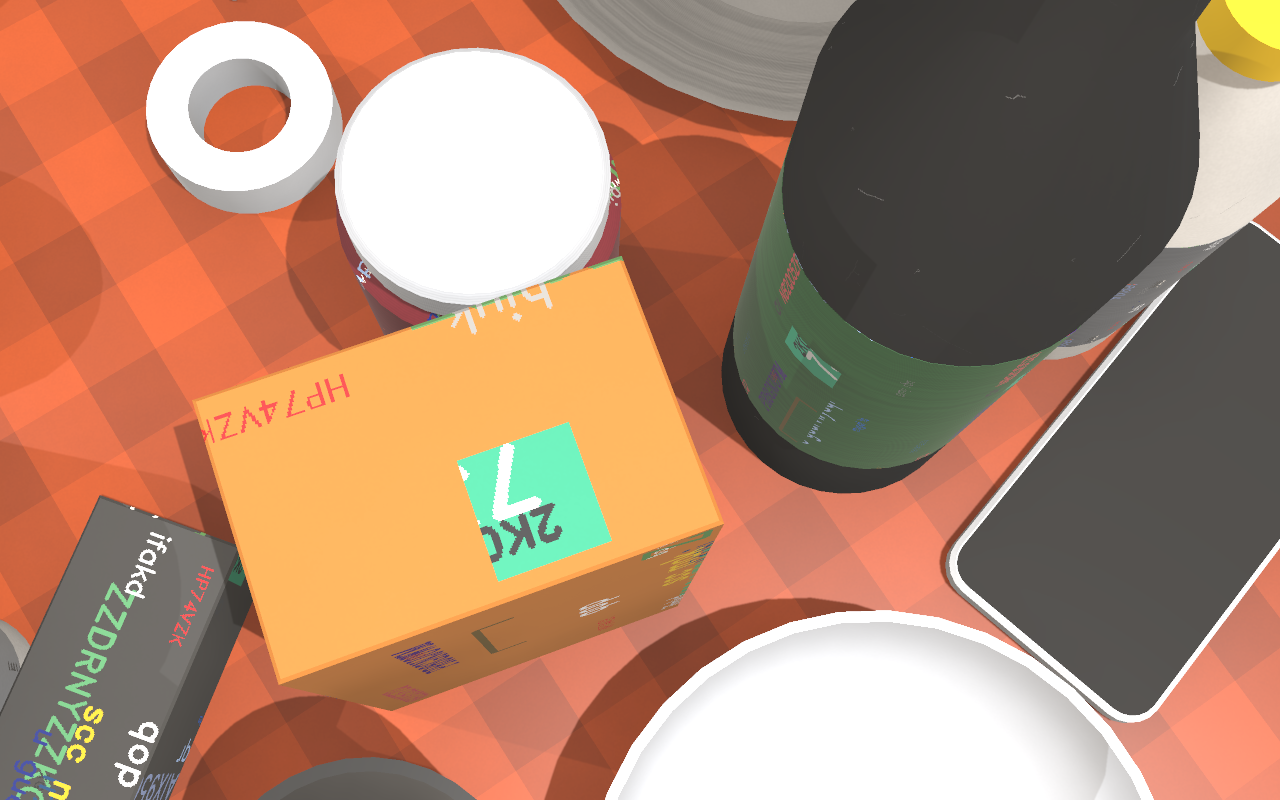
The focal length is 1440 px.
From the lens, the jar at [471, 185] is about 329 mm away.
The straight-line distance between the surface at [176, 763] and the phone at [1145, 493] is 299 mm.
Judging by eye, the phone at [1145, 493] is 442 mm from the camera.
The range from the camera to the surface at [1037, 534] is 438 mm.
From the viewpoint, the surface at [156, 703] is farther than the box at [462, 492] by approximately 109 mm.
